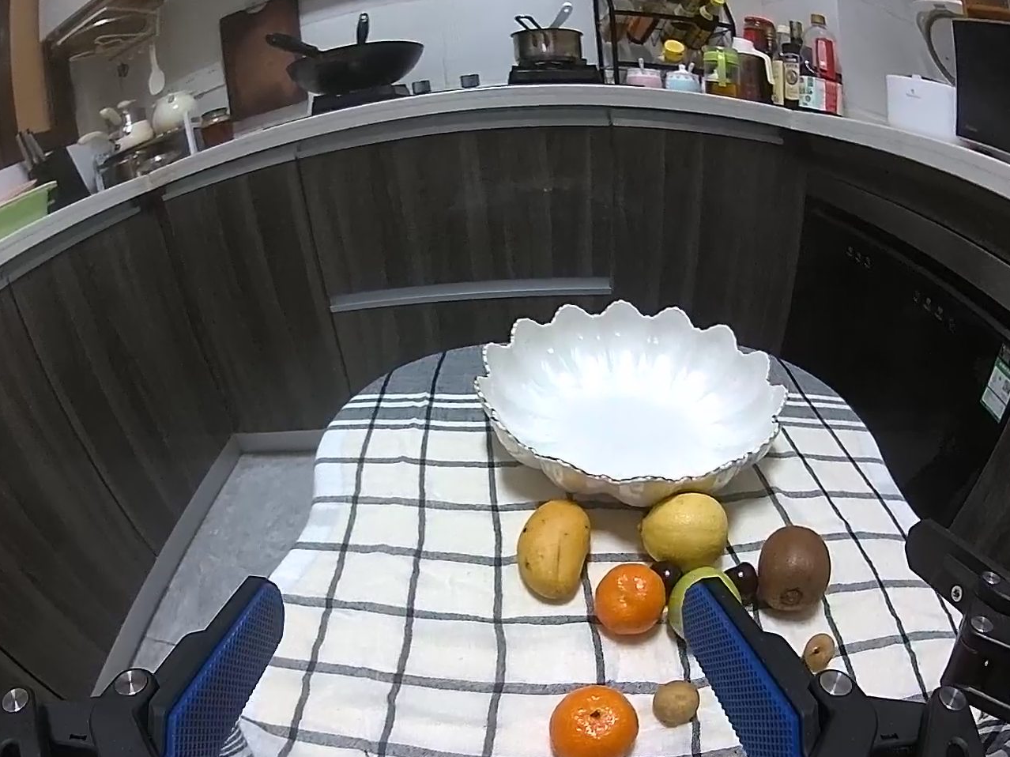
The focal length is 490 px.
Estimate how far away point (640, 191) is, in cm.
78.4
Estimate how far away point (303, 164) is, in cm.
77.3
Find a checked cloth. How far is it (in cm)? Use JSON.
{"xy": [425, 616], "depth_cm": 31.4}
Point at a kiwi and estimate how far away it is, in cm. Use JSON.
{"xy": [793, 566], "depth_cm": 26.0}
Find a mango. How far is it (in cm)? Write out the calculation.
Location: (553, 549)
Edges: (518, 540), (586, 558)
Span in pixels = √((586 − 518)² + (558 − 540)²) = 70 px
True span ≈ 4.9 cm
Depth = focal length × true span / span in pixels = 490 × 4.9 / 70 = 34.3 cm
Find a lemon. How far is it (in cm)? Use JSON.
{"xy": [685, 529], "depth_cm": 29.8}
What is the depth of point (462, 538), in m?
0.368
